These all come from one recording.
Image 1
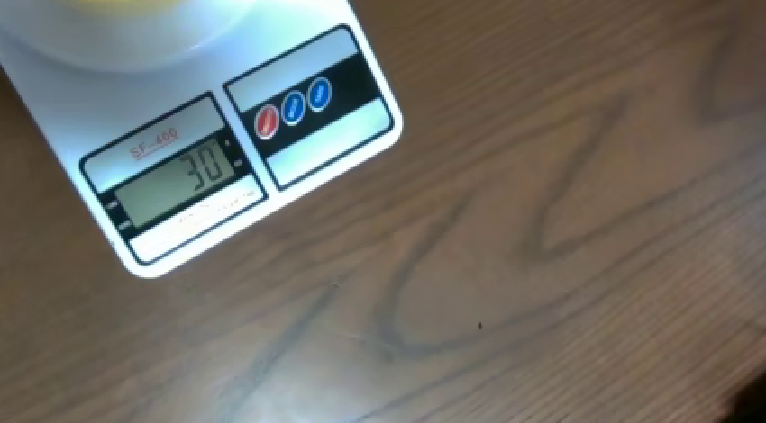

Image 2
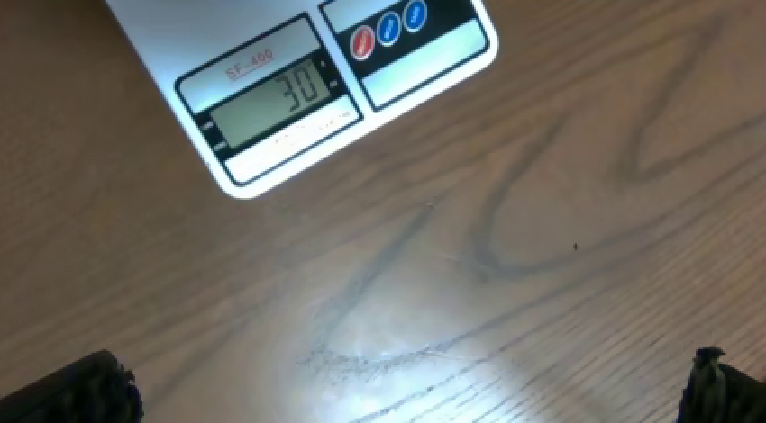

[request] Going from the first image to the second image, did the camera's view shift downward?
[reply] yes
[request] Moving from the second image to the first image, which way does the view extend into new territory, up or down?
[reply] up
